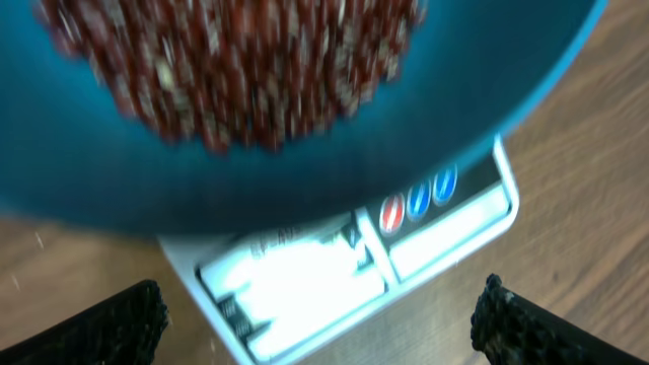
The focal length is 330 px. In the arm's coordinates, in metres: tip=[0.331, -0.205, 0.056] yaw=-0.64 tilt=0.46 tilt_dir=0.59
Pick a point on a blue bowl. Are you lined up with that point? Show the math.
Blue bowl: at (91, 172)
Spot straight below the gripper: (305, 258)
Gap right in the image ≈ -0.053 m
Gap up in the image ≈ 0.036 m
Image right, in the arm's axes = (cos(yaw), sin(yaw)) = (cos(-0.64), sin(-0.64)) = (0.802, -0.597)
Image up, in the arm's axes = (-sin(yaw), cos(yaw)) = (0.597, 0.802)
Move = gap right × image right + gap up × image up = -0.053 × (0.802, -0.597) + 0.036 × (0.597, 0.802) = (-0.021, 0.061) m
Target = tip + move = (0.331, -0.205) + (-0.021, 0.061) = (0.310, -0.144) m
Length of the move = √((-0.021)² + 0.061²) = 0.065 m
Lined up (within 0.02 m)? 0.065 ≥ 0.02, so no
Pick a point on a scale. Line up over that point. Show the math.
Scale: at (287, 284)
Spot straight below the gripper: (305, 258)
Gap right in the image ≈ -0.007 m
Gap up in the image ≈ -0.012 m
Image right, in the arm's axes = (cos(yaw), sin(yaw)) = (cos(-0.64), sin(-0.64)) = (0.802, -0.597)
Image up, in the arm's axes = (-sin(yaw), cos(yaw)) = (0.597, 0.802)
Move = gap right × image right + gap up × image up = -0.007 × (0.802, -0.597) + (-0.012) × (0.597, 0.802) = (-0.013, -0.005) m
Target = tip + move = (0.331, -0.205) + (-0.013, -0.005) = (0.318, -0.210) m
Length of the move = √((-0.013)² + (-0.005)²) = 0.014 m
Lined up already (within 0.02 m)? 0.014 < 0.02, so yes
